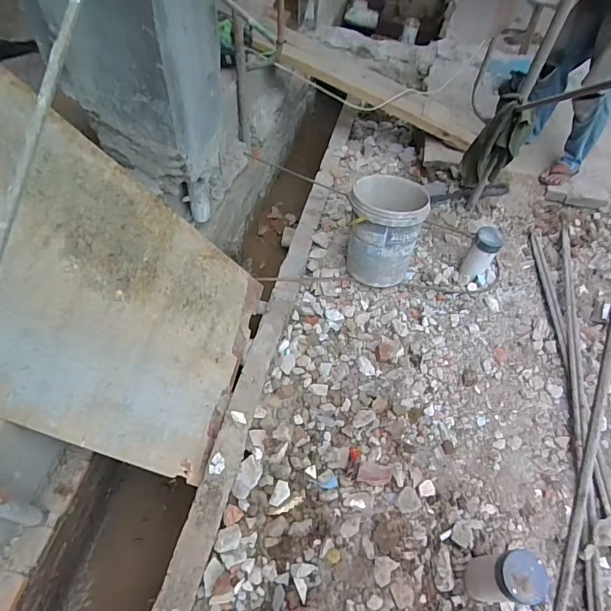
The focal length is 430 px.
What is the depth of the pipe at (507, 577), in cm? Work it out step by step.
Edges: (463, 573), (550, 578)
Physical size ≈ 23.5 cm
Size in pixels = sqrt((550 - 463)^2 + (578 - 573)^2) = 87 px
Distance = focal length * physical size / size in pixels = 430 * 23.5 / 87 = 116.1 cm
